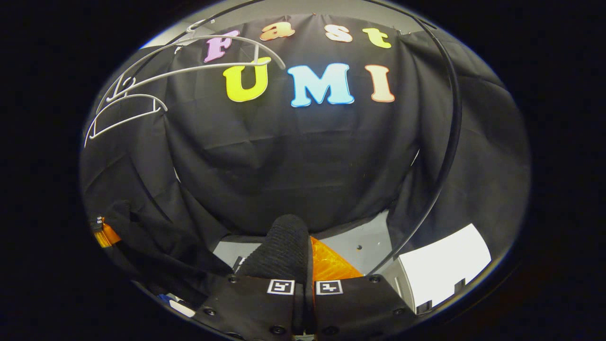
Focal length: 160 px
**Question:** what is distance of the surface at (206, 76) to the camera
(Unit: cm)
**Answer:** About 59.1 cm

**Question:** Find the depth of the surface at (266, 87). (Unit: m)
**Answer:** About 0.673 m

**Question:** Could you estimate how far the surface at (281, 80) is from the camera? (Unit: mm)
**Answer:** About 660 mm

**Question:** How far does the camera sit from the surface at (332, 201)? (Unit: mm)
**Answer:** About 1028 mm

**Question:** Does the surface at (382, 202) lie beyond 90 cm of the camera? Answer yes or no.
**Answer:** Yes

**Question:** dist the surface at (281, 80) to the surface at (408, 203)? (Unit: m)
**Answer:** About 1.269 m

